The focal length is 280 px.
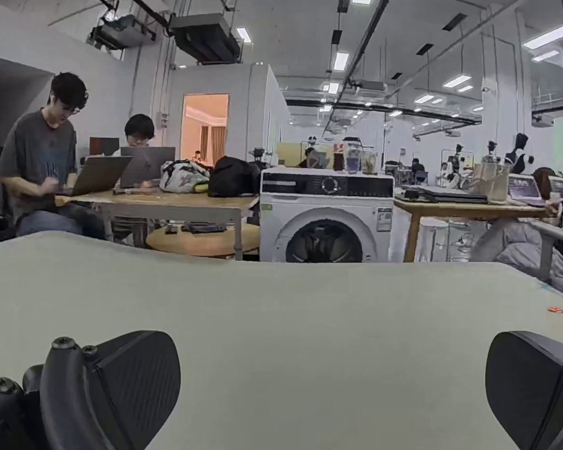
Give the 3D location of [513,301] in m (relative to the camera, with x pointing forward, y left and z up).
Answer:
(0.533, -0.594, -0.221)

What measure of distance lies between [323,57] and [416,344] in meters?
8.63

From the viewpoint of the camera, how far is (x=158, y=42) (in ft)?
15.94

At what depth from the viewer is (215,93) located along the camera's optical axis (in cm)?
569.7

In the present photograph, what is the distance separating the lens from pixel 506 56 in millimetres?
3990

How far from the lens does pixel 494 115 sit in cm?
450.5

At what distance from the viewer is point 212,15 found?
13.068 ft

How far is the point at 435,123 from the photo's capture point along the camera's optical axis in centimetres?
681.1

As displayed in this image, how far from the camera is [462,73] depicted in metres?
5.42

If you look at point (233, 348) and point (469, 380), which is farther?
point (233, 348)

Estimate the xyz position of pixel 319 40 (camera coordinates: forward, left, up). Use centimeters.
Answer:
(692.8, -93.3, 547.7)

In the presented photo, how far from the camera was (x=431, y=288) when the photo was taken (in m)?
0.67

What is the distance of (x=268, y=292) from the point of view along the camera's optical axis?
691 millimetres

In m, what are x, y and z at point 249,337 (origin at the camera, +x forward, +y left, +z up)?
(0.496, 0.065, -0.212)

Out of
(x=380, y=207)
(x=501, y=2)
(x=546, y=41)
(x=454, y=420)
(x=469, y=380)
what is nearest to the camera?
(x=454, y=420)

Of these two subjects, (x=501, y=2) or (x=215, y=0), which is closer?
(x=501, y=2)

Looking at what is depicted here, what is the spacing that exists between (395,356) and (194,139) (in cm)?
704.7

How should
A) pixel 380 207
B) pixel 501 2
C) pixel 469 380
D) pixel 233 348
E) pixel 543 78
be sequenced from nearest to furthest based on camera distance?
pixel 469 380 < pixel 233 348 < pixel 380 207 < pixel 501 2 < pixel 543 78

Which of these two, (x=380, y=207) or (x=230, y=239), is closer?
(x=380, y=207)

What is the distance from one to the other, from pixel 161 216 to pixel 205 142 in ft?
19.09

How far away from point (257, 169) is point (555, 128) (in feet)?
17.89

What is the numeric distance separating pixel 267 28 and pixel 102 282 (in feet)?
28.12

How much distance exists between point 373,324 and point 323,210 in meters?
0.69
